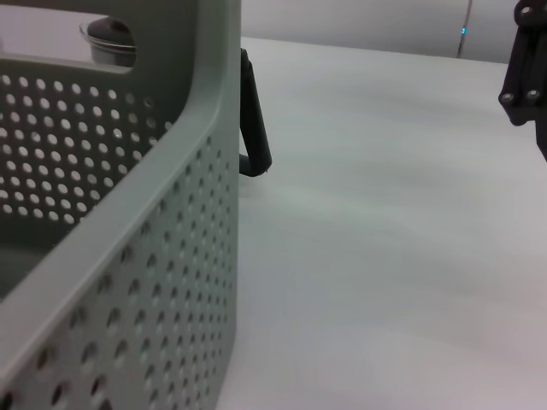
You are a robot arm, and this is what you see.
Answer this for the image: the spot at pixel (73,347) closer to the camera than the spot at pixel (199,249)? Yes or no?

Yes.

What depth does the camera see the spot at pixel (21,177) at?

Looks like 29.8cm.

Can you estimate how far the spot at pixel (21,177) is from the spot at pixel (149,387)?

roughly 19.7cm

i need the depth for the spot at pixel (149,387)

It's roughly 14.6cm from the lens.

